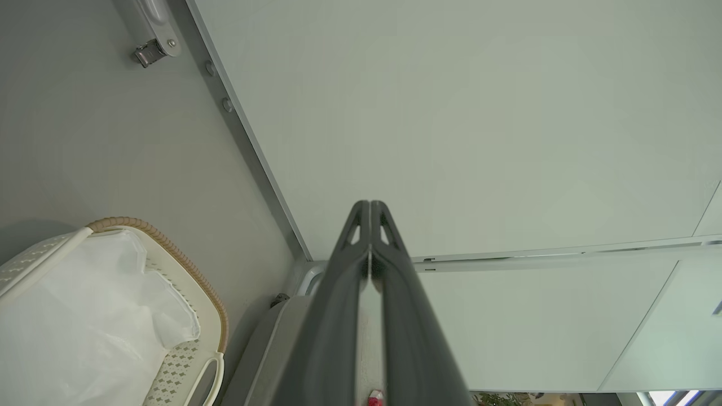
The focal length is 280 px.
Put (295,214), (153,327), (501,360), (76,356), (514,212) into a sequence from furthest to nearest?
1. (501,360)
2. (295,214)
3. (514,212)
4. (153,327)
5. (76,356)

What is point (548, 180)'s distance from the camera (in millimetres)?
627

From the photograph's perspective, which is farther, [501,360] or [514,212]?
[501,360]

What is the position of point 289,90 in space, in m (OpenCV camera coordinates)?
(-0.163, -0.235, 0.626)

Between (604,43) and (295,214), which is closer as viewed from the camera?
(604,43)

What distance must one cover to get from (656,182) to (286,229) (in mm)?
991

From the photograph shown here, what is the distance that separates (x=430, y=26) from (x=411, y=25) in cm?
3.5

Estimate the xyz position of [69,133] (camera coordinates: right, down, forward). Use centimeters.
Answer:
(-43.0, -8.8, 38.3)

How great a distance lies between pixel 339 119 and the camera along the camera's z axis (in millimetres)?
647

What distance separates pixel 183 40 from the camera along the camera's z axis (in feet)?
1.973

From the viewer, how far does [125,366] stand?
0.376 meters

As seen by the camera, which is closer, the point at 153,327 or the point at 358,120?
the point at 153,327

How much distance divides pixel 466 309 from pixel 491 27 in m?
0.813

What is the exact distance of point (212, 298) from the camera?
43.4 cm

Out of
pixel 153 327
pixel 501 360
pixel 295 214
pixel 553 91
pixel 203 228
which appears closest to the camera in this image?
pixel 153 327

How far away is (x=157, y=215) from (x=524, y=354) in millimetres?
1240

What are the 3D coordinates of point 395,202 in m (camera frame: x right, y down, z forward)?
(0.094, 0.026, 0.756)

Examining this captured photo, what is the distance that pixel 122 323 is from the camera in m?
0.381

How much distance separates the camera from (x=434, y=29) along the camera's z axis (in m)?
0.517

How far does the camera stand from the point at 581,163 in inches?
23.17

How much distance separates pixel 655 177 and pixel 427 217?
1.673 ft

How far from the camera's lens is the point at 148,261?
1.233ft

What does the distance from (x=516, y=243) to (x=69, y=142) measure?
0.962 metres
